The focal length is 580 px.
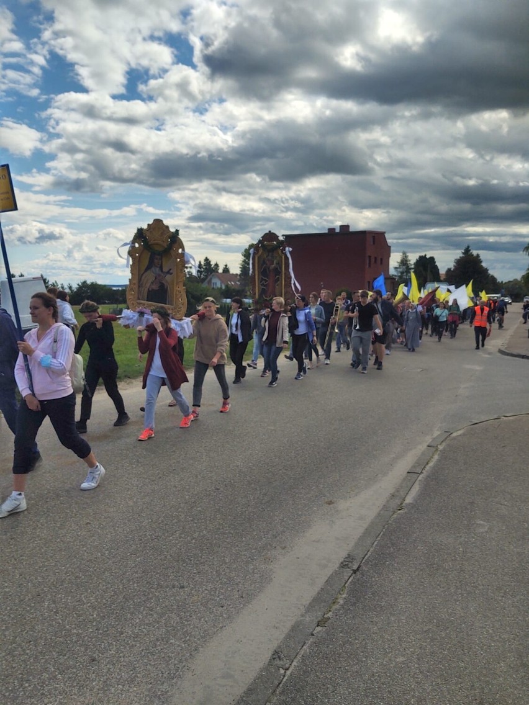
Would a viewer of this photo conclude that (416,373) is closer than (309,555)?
No

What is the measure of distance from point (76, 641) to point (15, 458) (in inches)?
82.6

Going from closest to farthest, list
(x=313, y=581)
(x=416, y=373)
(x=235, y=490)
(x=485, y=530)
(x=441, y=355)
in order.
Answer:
(x=313, y=581)
(x=485, y=530)
(x=235, y=490)
(x=416, y=373)
(x=441, y=355)

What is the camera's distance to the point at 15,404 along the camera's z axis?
625cm

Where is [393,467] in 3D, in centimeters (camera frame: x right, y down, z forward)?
(144, 128, 646)

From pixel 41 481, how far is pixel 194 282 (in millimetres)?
39453

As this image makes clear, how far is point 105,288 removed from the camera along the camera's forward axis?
37781 mm

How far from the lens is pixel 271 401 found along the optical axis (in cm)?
991

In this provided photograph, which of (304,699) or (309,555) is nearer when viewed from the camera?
(304,699)

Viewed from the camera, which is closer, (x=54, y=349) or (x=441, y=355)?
(x=54, y=349)

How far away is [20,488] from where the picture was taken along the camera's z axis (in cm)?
489

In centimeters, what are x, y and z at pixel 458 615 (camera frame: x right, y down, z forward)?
(117, 159, 347)

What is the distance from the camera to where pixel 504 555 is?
14.0 ft

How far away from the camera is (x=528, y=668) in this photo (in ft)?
9.80

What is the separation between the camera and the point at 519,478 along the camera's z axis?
598 centimetres

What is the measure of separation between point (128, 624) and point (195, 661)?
20.8 inches

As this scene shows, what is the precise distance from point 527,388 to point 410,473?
21.9ft

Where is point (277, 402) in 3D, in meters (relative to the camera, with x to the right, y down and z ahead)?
(0.23, 0.86, 9.86)

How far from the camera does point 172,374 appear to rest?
732 centimetres

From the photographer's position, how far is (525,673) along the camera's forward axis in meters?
2.95

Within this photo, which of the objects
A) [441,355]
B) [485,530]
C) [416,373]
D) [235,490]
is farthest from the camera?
[441,355]

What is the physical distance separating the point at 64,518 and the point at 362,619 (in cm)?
263

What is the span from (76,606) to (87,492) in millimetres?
1962
